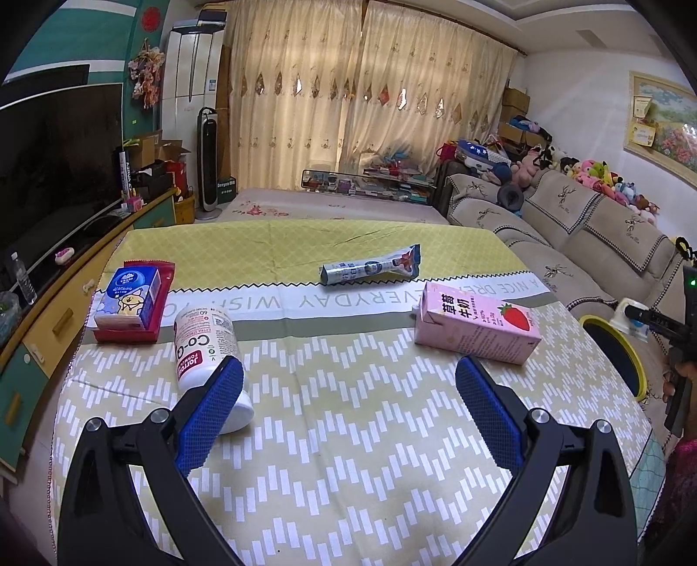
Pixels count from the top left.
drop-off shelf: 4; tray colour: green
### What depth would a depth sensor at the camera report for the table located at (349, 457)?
0.14 metres or so.

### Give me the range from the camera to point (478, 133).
Its depth is about 2.28 metres.

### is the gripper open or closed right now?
it's open

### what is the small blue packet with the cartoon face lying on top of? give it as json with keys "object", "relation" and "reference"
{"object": "blue packet with cartoon face", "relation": "on", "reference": "red packet"}

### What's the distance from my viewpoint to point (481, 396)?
That's 0.08 metres.

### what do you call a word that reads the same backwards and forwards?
a palindrome

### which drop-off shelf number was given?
the drop-off shelf is number 4.

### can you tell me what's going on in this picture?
a robot gripper is reaching over a cloth-covered table with a few packaged items on it, in a living room with a sofa, a tv and curtains.

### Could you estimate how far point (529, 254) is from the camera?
Its depth is about 1.17 metres.

